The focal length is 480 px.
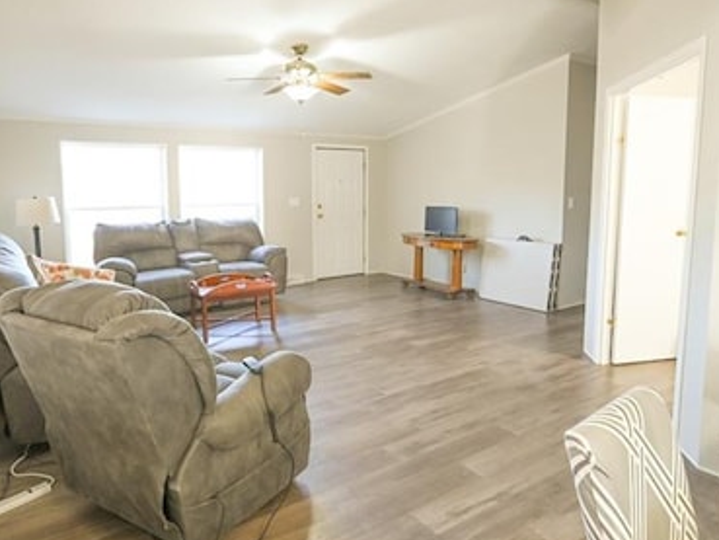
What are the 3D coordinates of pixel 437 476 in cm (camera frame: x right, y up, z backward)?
(33, -93, -233)

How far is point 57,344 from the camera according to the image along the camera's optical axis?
1.47 m

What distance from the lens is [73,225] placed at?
17.0ft

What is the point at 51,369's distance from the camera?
156cm

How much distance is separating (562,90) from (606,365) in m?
2.74

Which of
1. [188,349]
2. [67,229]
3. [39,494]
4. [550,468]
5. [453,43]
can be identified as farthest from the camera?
[67,229]

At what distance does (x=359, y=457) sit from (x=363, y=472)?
0.13 m

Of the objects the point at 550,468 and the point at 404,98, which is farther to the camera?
the point at 404,98

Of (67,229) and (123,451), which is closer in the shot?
(123,451)

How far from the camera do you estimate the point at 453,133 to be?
243 inches

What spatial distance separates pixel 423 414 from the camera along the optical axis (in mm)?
2923

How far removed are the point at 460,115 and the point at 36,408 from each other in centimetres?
540

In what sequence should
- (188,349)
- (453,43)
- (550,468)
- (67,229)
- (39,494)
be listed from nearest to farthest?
(188,349) → (39,494) → (550,468) → (453,43) → (67,229)

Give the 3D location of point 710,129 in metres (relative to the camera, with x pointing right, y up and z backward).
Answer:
(1.65, 0.68, -2.45)

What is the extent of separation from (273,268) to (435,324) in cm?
195

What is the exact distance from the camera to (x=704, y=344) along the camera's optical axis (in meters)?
2.53

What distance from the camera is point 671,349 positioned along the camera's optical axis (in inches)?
159

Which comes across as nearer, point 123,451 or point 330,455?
point 123,451

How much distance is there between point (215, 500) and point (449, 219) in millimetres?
4777

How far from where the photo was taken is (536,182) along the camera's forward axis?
5.30 meters

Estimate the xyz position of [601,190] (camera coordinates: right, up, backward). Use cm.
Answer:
(170, 59, -363)

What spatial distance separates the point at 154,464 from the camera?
159 cm

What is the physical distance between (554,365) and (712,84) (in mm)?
2102
